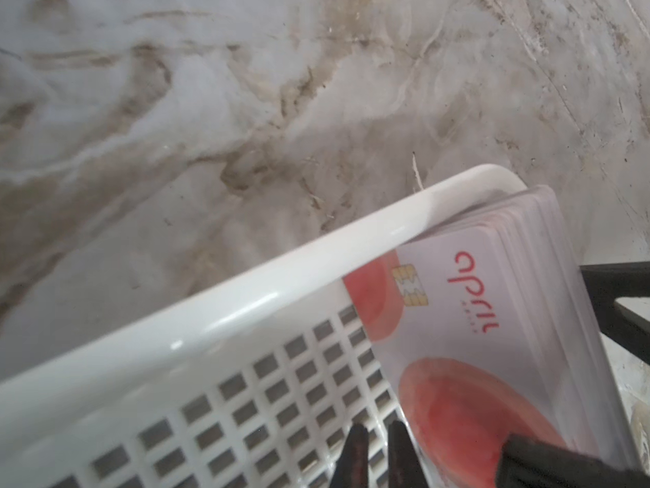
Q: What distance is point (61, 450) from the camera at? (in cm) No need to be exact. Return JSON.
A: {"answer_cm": 9}
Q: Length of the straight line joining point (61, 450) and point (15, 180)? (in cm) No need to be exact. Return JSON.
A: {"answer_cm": 6}
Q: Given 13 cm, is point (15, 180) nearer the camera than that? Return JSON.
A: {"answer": true}
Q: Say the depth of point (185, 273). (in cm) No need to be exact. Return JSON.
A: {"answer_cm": 10}
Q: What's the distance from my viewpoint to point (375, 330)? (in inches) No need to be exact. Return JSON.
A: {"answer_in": 4}
